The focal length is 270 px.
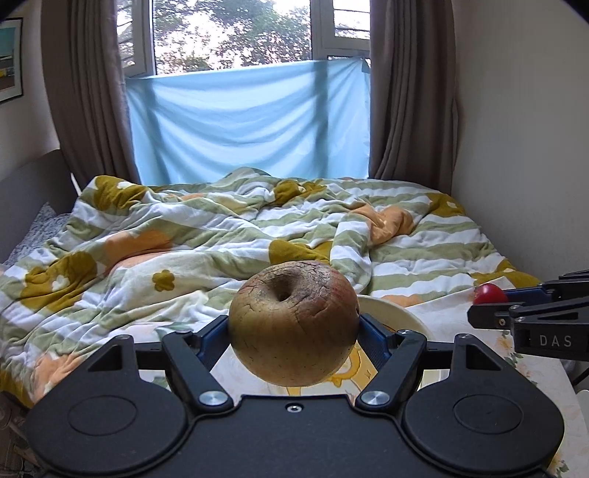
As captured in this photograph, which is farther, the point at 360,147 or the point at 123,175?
the point at 360,147

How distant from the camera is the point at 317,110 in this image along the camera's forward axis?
1.276 metres

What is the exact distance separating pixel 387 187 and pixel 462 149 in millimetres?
449

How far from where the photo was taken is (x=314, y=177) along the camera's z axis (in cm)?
147.9

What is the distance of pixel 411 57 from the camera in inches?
36.25

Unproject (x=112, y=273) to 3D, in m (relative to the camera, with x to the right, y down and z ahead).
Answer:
(-0.552, 0.048, 0.702)

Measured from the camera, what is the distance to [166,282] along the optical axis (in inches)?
26.21

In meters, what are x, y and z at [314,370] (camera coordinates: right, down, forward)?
(0.009, 0.051, 0.116)

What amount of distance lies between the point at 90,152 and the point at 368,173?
1.515m

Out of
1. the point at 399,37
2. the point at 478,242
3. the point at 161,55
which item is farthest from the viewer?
the point at 161,55

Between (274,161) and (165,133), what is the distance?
63.6cm

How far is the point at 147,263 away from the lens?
0.698 m

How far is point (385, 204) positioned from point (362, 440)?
1.055 meters

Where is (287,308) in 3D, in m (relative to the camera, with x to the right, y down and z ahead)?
(-0.003, 0.022, 0.118)

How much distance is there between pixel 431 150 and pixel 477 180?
1.077 ft

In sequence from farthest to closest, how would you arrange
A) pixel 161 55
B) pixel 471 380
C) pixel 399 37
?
pixel 161 55 → pixel 399 37 → pixel 471 380

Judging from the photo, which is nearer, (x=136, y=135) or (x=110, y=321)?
(x=110, y=321)

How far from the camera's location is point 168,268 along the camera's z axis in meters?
0.688

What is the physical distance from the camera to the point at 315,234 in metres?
0.861

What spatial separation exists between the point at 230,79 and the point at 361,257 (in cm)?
111.7

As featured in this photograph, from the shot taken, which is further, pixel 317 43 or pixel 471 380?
pixel 317 43

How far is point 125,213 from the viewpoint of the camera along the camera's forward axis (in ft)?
2.767

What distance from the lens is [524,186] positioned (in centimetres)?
70.8
